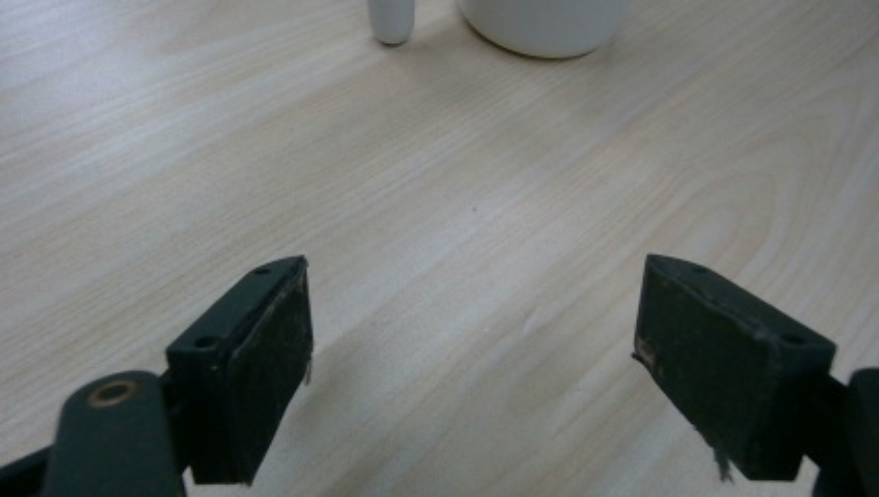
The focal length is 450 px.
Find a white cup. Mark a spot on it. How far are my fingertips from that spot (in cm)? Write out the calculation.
Where the fingertips would meet: pixel (478, 278), depth ≈ 11.4 cm
White cup: pixel (544, 25), depth ≈ 16.6 cm
Ahead = object depth − fingertip depth = 16.6 − 11.4 = 5.2 cm
Right of the fingertips ≈ 2.9 cm
Down from the fingertips ≈ -9.0 cm
Total distance = √(ahead² + right² + down²) = √(5.2² + 2.9² + (-9.0)²) = 10.8 cm
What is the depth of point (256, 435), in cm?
6.9
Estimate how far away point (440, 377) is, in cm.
11.5
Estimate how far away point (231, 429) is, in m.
0.06
